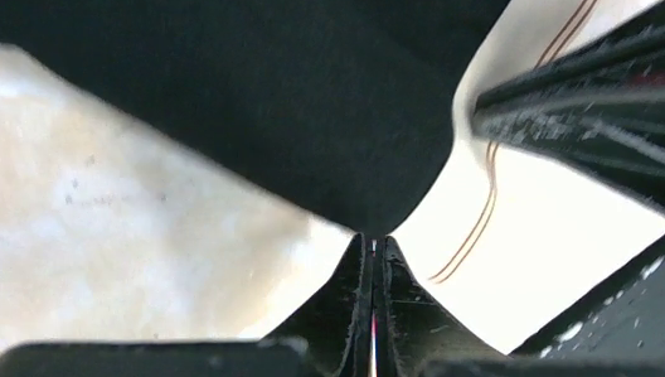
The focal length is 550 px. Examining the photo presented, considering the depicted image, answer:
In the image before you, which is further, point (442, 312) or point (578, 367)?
point (442, 312)

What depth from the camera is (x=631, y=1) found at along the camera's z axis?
0.725 feet

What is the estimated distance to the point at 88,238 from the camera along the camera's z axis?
13.9 cm

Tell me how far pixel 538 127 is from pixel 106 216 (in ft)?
0.401

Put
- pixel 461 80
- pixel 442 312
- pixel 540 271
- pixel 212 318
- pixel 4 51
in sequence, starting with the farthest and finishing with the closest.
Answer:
pixel 540 271 > pixel 461 80 > pixel 212 318 > pixel 4 51 > pixel 442 312

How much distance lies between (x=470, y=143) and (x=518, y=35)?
0.044 m

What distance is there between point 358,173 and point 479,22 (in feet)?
0.205

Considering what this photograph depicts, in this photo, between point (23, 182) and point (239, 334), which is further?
point (239, 334)

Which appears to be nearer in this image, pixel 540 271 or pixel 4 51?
pixel 4 51

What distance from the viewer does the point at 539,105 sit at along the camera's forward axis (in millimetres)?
152

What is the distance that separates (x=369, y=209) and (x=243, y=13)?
0.065 metres

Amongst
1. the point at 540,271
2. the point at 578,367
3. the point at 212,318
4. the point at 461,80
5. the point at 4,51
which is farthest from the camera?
the point at 540,271

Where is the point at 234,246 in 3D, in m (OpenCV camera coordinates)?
(-0.027, 0.016, 0.157)

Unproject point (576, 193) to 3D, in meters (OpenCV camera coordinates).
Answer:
(0.105, 0.002, 0.226)

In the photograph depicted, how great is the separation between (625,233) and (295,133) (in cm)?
18.6

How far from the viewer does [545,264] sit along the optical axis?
225 mm

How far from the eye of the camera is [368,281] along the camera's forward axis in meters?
0.111

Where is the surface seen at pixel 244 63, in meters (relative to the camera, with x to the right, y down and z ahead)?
(-0.021, -0.030, 0.134)

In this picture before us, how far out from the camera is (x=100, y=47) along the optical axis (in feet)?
0.401

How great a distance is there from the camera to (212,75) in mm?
132

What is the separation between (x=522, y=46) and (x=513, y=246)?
3.06 inches

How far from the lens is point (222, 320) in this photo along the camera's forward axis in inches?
6.30

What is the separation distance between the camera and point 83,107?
0.436 ft
